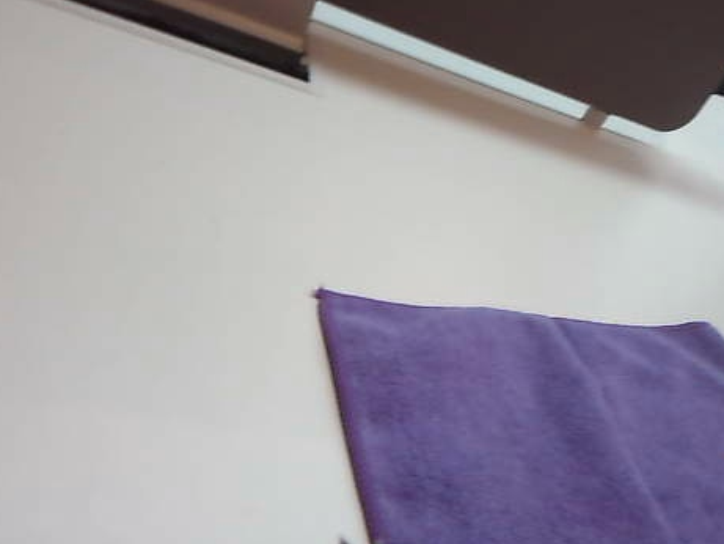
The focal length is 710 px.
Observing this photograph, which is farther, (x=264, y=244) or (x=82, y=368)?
(x=264, y=244)

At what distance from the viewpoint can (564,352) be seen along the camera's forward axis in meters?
0.387

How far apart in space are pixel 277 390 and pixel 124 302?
0.238ft

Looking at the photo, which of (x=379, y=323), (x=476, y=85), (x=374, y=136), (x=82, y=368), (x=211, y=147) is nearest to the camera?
(x=82, y=368)

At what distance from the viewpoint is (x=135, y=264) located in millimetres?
324

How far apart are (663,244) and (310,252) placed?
33.2 cm

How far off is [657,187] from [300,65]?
1.162ft

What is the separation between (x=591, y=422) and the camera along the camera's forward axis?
34.6 cm

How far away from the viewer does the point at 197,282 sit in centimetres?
32.9

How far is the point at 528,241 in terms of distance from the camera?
48.0cm

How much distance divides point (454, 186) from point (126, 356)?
0.935ft

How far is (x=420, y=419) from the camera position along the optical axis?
0.310 metres

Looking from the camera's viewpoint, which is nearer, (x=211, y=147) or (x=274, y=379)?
(x=274, y=379)

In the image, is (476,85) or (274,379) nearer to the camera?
(274,379)

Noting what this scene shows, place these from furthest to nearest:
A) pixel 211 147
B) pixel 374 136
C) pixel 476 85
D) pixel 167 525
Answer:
1. pixel 476 85
2. pixel 374 136
3. pixel 211 147
4. pixel 167 525

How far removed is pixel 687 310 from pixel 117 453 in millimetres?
396

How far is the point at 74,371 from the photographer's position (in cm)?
26.9

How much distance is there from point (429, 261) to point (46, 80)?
233mm

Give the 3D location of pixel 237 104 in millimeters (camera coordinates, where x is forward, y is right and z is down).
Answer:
(475, -80, -108)

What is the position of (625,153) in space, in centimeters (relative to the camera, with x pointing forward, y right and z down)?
(71.1, 26.9, -12.2)

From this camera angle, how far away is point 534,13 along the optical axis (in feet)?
2.112

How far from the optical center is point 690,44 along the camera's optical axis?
2.205 feet

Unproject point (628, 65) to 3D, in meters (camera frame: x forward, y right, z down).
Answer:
(0.683, 0.261, -0.202)
